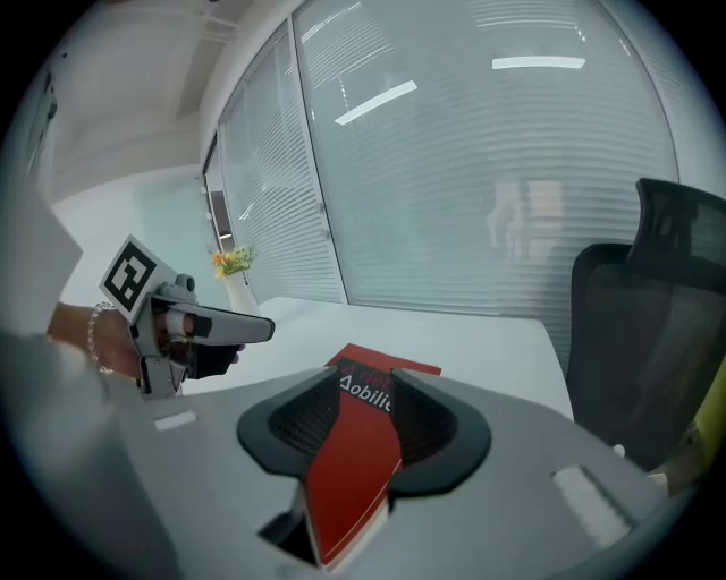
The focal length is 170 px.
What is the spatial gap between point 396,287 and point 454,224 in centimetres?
24.6

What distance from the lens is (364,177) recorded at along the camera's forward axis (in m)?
0.45

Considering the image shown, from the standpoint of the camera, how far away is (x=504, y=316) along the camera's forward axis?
0.36 metres

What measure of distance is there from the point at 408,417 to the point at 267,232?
1013 mm

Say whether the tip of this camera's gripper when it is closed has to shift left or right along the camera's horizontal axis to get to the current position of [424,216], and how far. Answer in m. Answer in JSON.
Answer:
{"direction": "right", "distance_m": 0.159}

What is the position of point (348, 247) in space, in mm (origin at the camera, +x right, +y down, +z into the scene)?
(-54, -128, 573)

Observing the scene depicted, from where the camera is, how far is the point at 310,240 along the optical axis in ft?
2.19

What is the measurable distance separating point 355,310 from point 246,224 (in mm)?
976

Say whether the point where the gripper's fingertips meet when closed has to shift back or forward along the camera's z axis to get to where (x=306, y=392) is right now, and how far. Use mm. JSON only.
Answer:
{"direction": "back", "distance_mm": 33}

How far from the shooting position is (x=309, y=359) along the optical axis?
1.271 ft

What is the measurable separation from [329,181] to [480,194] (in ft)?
1.47

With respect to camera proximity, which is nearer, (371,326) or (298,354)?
(298,354)

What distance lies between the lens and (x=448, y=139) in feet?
0.98

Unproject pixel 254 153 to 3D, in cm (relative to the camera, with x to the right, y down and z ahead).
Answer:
(-59.0, -70.6, 68.8)

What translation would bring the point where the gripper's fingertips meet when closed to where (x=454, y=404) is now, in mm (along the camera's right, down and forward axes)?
(44, -4, -50)

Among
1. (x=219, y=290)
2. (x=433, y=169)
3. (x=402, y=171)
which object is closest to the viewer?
(x=433, y=169)

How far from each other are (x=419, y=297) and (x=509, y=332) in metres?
0.26

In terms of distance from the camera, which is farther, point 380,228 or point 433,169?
point 380,228

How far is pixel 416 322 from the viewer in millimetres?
441

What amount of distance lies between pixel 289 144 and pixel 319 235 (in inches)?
16.07

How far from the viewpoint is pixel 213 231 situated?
1.62 m

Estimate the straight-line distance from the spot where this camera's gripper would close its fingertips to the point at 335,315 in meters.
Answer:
0.49

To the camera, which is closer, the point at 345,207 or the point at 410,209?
the point at 410,209

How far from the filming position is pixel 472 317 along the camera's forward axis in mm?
396

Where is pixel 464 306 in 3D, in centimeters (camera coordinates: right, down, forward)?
(26.8, 5.8, 42.1)

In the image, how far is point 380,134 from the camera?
0.37 m

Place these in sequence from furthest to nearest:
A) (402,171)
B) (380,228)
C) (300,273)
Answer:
(300,273), (380,228), (402,171)
